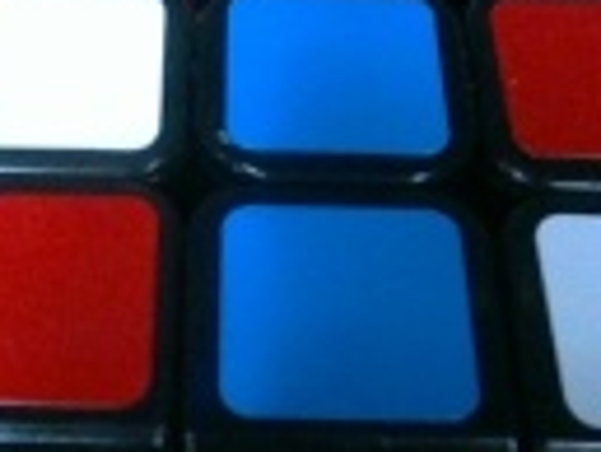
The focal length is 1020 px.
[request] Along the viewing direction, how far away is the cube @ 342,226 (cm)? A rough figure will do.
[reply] about 7 cm
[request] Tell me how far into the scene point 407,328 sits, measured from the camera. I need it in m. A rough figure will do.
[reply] about 0.07 m
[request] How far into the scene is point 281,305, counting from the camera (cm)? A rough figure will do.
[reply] about 7 cm
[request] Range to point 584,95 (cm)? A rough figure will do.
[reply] about 8 cm
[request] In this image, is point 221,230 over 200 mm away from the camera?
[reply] no
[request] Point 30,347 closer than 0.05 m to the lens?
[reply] no
